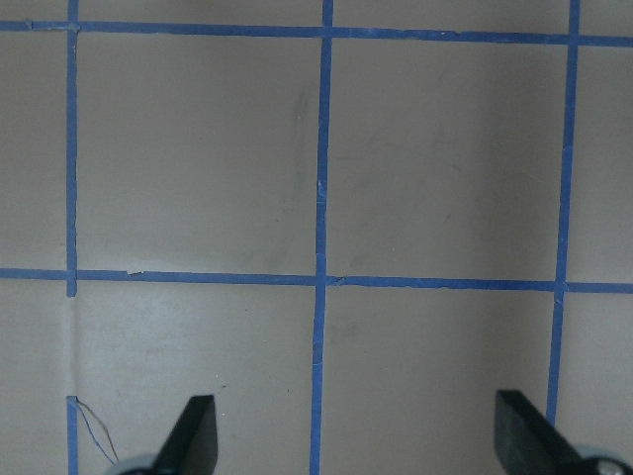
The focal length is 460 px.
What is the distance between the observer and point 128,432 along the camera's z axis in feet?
1.530

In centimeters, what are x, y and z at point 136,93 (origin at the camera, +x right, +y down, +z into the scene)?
(-17.5, -13.9, 44.2)

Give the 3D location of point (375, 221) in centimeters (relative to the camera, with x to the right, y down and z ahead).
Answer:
(5.6, -1.6, 45.2)

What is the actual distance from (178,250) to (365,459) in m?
0.283

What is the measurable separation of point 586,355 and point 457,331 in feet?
0.437

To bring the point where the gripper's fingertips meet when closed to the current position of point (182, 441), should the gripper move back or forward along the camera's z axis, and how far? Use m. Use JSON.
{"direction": "back", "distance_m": 0.043}

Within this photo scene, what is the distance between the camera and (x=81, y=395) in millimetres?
464

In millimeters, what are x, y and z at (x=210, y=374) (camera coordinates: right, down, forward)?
(-109, 138, 462)

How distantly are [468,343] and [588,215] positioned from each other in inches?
6.83

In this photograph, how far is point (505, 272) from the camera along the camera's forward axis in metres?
0.456

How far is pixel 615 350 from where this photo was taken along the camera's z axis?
1.515 ft

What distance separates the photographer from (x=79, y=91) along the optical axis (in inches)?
17.40

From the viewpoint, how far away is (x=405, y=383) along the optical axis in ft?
1.521

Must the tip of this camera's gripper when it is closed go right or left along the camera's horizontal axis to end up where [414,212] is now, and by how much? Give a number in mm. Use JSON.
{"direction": "right", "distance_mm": 83}

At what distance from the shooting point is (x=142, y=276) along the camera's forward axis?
45.5 cm

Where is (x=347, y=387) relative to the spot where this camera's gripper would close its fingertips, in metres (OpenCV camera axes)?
(0.018, 0.093, 0.304)

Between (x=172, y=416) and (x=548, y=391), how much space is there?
0.381 meters

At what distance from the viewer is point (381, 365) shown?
0.462 m

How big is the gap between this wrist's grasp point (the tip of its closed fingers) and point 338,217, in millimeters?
302

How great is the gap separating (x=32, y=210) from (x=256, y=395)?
0.287 meters

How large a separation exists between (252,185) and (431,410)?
288 millimetres

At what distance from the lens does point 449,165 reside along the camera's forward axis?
448 millimetres
